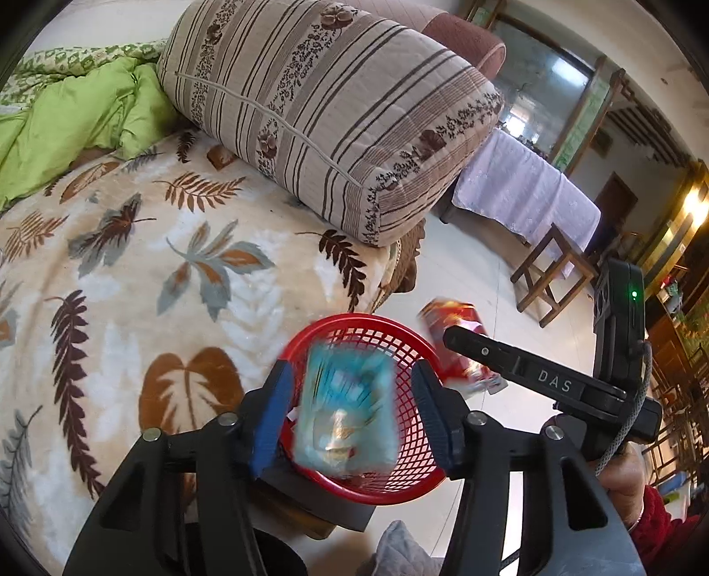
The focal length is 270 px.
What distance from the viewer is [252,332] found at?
0.854 ft

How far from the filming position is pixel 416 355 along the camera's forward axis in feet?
1.061

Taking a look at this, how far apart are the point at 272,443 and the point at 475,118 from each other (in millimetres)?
374

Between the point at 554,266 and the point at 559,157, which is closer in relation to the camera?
the point at 554,266

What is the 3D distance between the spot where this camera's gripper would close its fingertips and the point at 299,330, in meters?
0.167

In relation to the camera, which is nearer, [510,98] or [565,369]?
[565,369]

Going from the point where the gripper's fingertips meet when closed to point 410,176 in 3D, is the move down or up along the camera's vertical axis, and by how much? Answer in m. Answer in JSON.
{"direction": "up", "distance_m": 0.182}

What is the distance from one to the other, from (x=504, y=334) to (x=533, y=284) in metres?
0.458

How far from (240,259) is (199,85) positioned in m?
0.450

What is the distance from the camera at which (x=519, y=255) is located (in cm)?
190.8

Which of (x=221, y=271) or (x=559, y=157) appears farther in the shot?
(x=559, y=157)

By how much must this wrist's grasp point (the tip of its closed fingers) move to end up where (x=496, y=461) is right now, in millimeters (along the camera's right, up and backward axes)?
(38, -9, 75)

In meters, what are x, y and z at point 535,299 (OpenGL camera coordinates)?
(1.194, -0.030, -1.498)

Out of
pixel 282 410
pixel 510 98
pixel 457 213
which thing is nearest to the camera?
pixel 282 410

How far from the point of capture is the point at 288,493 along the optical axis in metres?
0.284

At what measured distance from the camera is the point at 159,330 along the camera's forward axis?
0.212 m

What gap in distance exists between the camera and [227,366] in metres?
0.227

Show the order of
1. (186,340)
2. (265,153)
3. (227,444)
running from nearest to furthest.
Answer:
(227,444), (186,340), (265,153)

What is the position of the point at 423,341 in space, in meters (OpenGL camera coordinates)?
(0.084, -0.055, -0.317)

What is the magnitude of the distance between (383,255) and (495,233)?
1996 millimetres

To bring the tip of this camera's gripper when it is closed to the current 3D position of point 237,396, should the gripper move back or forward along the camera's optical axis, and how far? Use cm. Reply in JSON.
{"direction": "forward", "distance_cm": 8.7}

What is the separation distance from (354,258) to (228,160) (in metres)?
0.373

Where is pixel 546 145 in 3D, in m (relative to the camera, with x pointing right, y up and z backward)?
(2.403, 1.862, -2.371)

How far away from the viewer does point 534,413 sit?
33.76 inches

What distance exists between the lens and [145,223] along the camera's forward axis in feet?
0.974

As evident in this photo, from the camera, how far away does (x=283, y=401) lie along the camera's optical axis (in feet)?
0.326

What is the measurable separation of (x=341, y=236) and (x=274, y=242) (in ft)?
0.359
